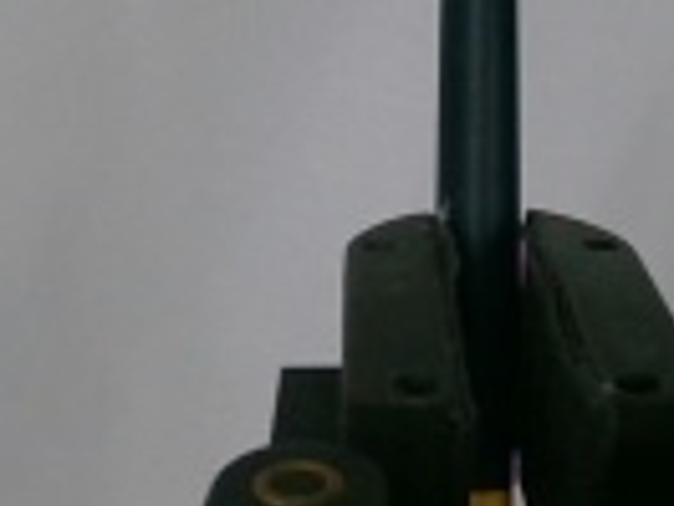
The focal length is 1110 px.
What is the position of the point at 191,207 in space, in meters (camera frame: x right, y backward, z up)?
(-0.027, -0.211, 0.009)

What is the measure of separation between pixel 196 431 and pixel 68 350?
2.9cm

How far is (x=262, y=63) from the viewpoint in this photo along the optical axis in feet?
0.687

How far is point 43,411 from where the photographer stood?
0.702 ft

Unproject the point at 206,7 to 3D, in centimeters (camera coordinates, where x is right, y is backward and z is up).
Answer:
(-2.5, -21.1, 4.6)

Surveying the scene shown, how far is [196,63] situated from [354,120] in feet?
0.105

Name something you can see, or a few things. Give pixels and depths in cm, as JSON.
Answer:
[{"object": "brush", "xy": [482, 17], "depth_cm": 9.3}]

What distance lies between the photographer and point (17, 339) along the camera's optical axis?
0.215 metres

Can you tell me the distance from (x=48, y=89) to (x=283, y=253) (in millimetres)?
55

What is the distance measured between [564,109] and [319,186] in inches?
1.86

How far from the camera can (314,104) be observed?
208 mm

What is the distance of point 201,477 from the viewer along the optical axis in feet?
0.690

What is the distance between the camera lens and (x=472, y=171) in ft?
0.306

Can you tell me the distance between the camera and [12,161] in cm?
21.5

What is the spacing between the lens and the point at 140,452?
0.212 m
